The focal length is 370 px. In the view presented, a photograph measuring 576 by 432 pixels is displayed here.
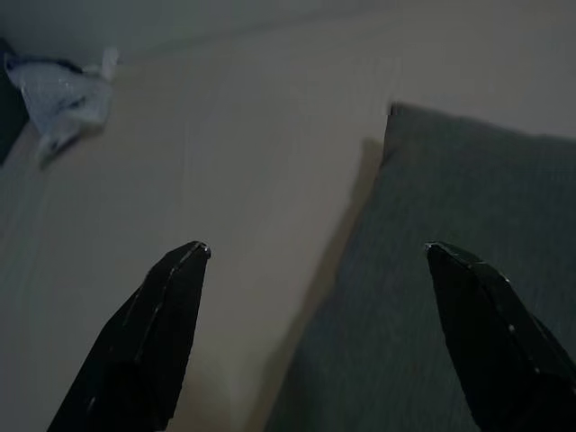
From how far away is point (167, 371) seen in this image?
0.255 feet

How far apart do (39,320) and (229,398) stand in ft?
0.842

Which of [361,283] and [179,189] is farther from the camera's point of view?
[179,189]

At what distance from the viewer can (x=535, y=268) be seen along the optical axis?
0.825 feet

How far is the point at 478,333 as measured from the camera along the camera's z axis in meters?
0.081

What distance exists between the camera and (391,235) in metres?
0.285

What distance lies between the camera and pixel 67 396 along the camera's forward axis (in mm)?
61

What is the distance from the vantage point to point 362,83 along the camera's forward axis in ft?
1.975

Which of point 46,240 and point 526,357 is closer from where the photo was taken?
point 526,357

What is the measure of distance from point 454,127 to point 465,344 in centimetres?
31.4

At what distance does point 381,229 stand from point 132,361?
9.77 inches

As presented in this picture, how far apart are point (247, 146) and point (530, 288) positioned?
403mm

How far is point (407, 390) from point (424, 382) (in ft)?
0.036

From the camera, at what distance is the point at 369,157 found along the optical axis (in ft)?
1.587

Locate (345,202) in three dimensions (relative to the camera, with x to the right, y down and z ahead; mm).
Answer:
(65, -13, 446)

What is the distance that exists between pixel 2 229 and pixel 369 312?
21.96 inches

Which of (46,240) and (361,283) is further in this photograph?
(46,240)

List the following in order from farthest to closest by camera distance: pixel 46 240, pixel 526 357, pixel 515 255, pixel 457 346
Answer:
pixel 46 240 → pixel 515 255 → pixel 457 346 → pixel 526 357

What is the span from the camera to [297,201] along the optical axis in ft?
1.512

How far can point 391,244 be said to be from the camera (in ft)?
0.915

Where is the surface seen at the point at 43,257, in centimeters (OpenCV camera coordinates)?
(-32.8, 6.0, 48.3)

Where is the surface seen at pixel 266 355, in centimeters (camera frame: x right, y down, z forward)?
(-2.3, 13.6, 34.8)

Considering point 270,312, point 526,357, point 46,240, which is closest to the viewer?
point 526,357
